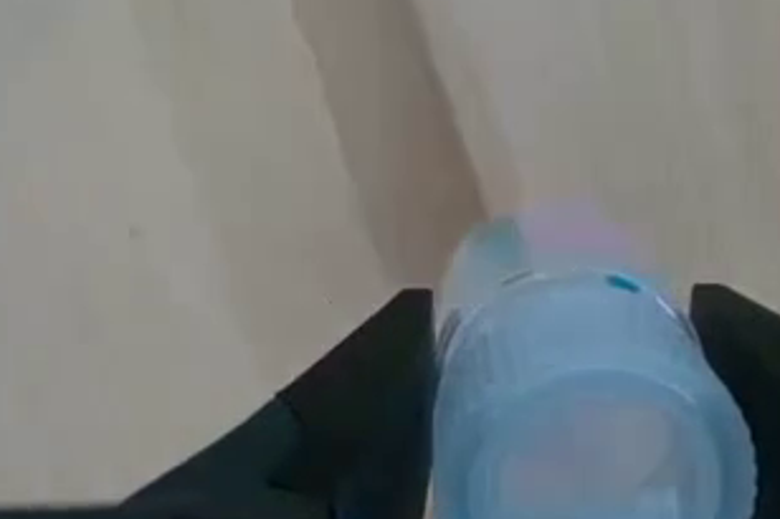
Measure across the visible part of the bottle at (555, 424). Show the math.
Real size ≈ 3.0 cm
Endpoints: (434, 424), (743, 424)
Apparent size = 743 - 434 = 309 px
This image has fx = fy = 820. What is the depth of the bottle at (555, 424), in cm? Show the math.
Depth = focal length * real size / apparent size = 820 * 3.0 / 309 = 8.0 cm
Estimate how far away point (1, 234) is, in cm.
25.0
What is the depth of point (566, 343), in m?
0.082
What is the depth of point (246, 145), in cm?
24.5
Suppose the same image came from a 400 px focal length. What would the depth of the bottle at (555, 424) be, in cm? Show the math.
Depth = focal length * real size / apparent size = 400 * 3.0 / 309 = 3.9 cm
